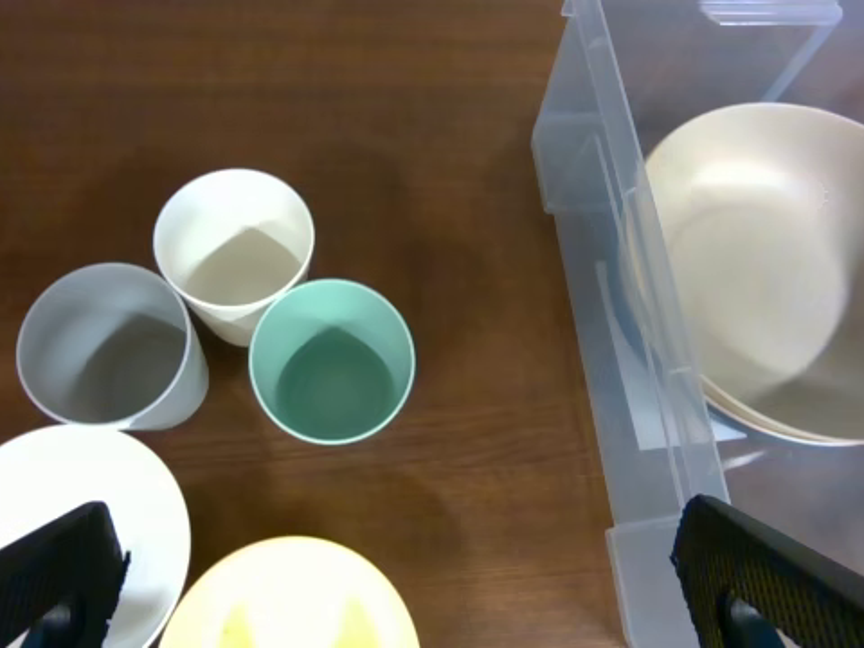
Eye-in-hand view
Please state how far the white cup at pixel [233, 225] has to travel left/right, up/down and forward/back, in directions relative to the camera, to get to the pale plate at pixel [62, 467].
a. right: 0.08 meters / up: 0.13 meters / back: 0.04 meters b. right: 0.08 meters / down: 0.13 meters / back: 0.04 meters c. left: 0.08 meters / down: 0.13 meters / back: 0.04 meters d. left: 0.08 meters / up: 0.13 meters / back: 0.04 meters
c
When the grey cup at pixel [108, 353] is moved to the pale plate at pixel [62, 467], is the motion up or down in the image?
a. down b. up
a
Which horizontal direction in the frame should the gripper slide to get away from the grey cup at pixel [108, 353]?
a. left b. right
b
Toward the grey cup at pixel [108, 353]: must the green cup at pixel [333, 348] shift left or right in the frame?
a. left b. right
a
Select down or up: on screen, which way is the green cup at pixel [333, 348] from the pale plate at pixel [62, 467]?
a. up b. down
a
